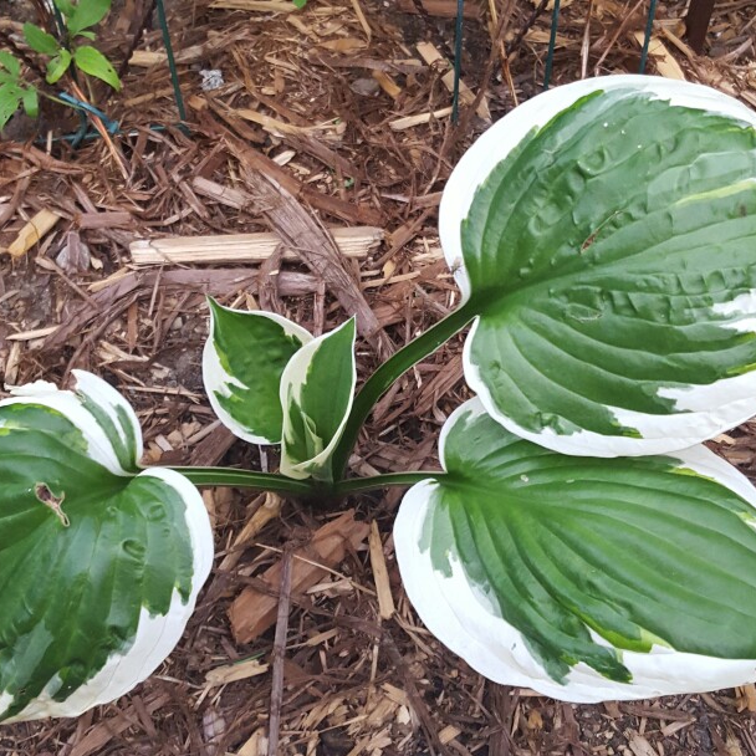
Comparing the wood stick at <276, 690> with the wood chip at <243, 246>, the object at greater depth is the wood chip.
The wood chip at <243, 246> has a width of 0.014 m.
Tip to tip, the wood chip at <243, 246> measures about 0.130 m.
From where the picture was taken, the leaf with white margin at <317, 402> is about 0.556 m away.
